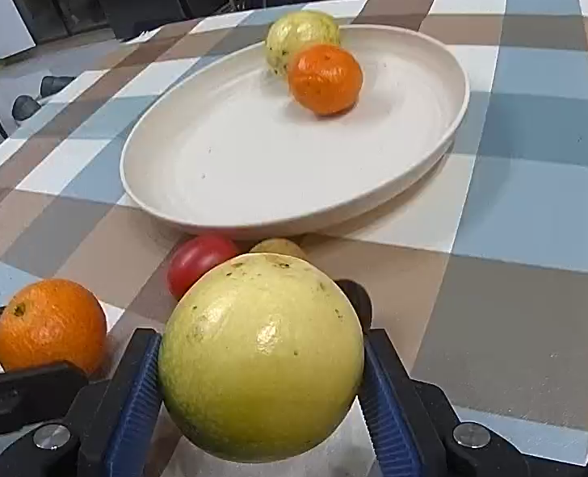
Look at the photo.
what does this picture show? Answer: a gripper holding a yellow-green fruit in front of a white plate with fruit on it, on a table with a checked cloth.
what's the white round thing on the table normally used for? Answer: serving or holding food
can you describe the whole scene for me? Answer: a gripper with bluish, ribbed fingers is holding a round yellow-green fruit over a table with a checked cloth in blue, brown and white. behind it is a white plate with another yellow-green fruit and a small orange one on it. another orange fruit sits at the left, and a red item and a couple of other small things are partly hidden behind the held fruit.
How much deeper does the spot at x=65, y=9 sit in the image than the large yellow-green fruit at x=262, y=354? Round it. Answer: 252 cm.
